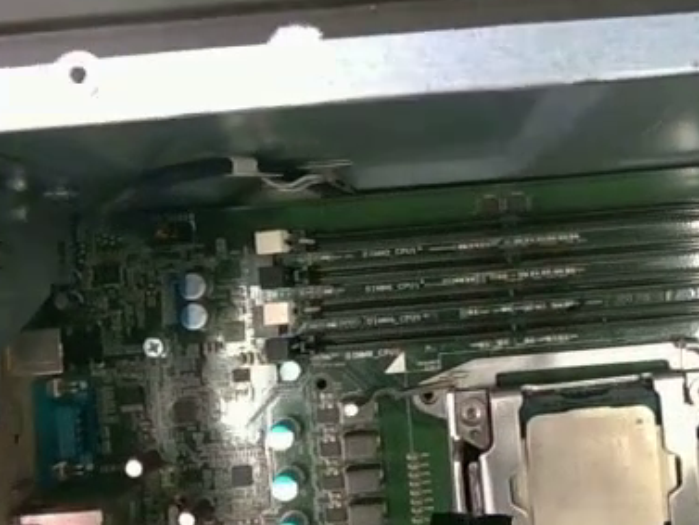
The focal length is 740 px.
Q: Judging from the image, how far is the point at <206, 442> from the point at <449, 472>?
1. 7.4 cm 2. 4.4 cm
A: 1. 7.4 cm
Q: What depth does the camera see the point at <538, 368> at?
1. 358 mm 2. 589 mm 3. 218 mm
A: 3. 218 mm
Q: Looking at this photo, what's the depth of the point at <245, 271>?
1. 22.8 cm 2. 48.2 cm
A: 1. 22.8 cm
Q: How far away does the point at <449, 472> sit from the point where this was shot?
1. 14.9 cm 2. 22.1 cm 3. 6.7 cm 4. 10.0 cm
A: 2. 22.1 cm
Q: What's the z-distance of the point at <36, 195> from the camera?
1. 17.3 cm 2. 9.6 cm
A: 1. 17.3 cm
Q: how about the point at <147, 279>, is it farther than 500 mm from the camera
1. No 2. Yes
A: 1. No
